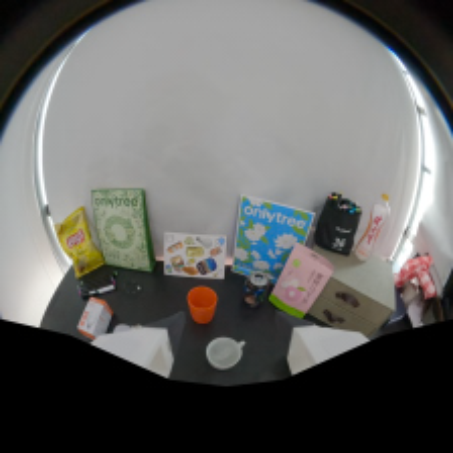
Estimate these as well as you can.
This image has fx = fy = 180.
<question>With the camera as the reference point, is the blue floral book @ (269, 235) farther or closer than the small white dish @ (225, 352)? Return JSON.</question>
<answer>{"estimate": "farther"}</answer>
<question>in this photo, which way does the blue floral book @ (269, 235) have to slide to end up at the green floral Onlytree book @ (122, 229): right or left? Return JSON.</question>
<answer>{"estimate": "left"}</answer>
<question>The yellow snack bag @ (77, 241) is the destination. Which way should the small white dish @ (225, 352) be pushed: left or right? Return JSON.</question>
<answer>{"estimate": "left"}</answer>
